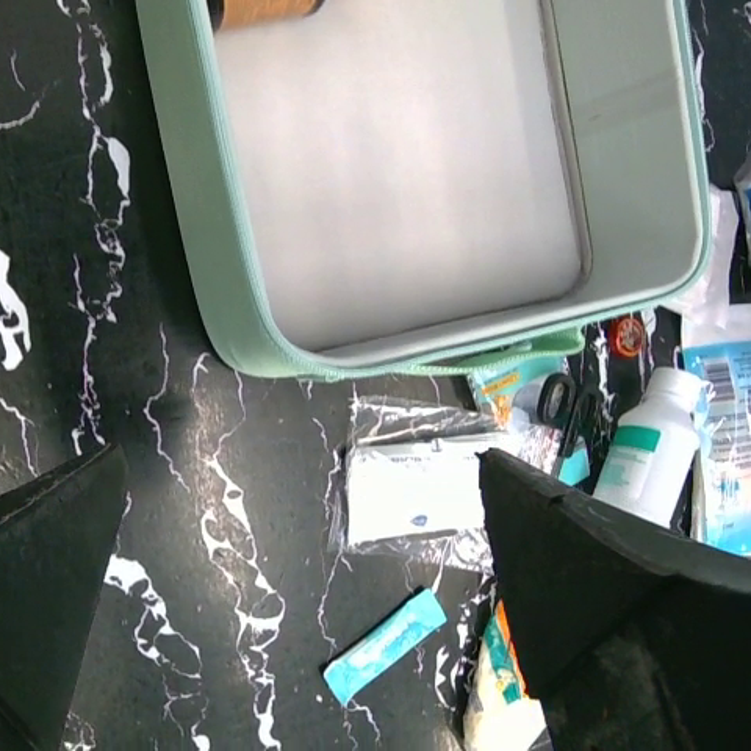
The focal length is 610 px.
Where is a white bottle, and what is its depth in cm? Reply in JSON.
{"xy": [656, 441], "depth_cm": 35.6}
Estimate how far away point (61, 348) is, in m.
0.273
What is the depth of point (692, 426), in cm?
36.9
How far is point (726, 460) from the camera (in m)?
0.416
